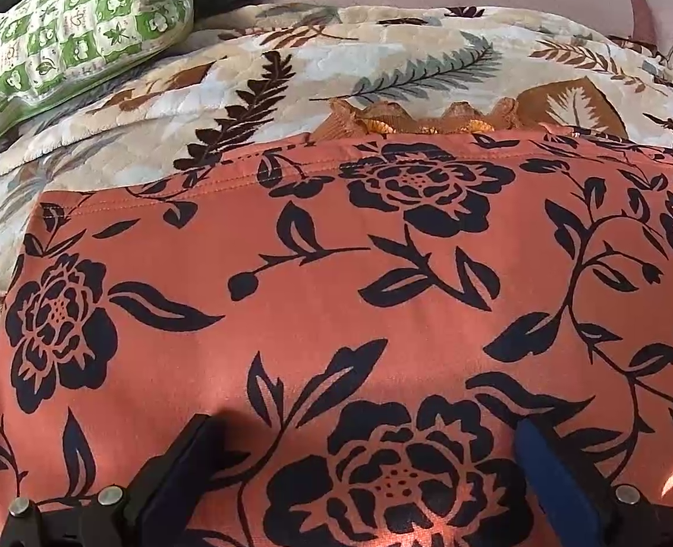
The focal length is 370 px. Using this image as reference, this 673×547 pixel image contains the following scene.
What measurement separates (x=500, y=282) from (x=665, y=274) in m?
0.091

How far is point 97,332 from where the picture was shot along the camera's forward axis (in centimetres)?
11.7

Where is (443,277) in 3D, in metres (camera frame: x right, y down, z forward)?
(0.036, 0.001, 0.121)

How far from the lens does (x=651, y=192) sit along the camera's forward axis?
0.475 ft

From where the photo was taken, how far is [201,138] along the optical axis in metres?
0.243

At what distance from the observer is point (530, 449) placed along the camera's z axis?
0.265ft

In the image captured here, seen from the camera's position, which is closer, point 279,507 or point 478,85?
point 279,507

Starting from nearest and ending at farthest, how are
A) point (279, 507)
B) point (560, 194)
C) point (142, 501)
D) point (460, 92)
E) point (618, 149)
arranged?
point (142, 501) → point (279, 507) → point (560, 194) → point (618, 149) → point (460, 92)

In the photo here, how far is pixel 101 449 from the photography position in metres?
0.094

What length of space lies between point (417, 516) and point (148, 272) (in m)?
0.128

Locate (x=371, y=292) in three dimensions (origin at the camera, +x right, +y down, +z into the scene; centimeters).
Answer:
(1.1, 0.6, 11.9)

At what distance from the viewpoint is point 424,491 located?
3.33 inches

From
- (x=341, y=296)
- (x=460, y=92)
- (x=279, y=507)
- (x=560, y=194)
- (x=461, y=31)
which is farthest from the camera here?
(x=461, y=31)

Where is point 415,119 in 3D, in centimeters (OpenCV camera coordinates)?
(5.1, -10.6, 22.8)

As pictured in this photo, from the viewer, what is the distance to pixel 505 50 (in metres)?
0.324

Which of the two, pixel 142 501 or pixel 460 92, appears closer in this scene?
pixel 142 501

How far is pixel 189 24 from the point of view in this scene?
345mm

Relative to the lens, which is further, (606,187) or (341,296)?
(606,187)

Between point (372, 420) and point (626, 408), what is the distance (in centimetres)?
8.7

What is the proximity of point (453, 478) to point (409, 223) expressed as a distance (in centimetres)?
9.1

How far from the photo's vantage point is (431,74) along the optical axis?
0.927ft

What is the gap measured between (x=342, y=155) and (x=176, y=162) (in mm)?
124

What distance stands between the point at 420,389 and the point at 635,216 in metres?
0.143
